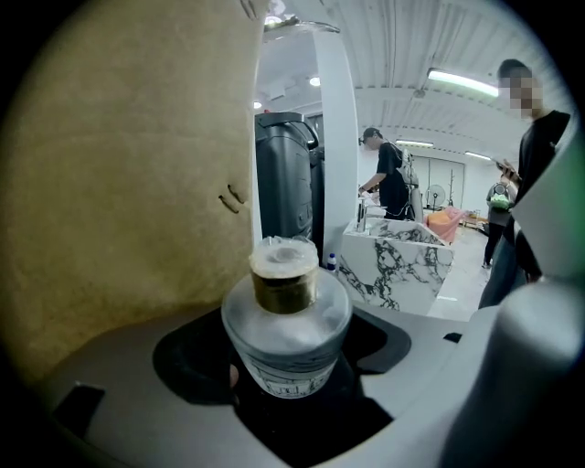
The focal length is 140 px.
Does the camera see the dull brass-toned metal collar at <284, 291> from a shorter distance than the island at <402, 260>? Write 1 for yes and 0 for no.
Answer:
1
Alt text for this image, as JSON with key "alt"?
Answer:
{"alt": "Fisheye view from a gripper close to a tan surface, with people standing in a bright white room behind"}
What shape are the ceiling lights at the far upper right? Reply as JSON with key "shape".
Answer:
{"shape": "long and straight, like a tube"}
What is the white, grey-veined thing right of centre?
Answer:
a marble-patterned counter
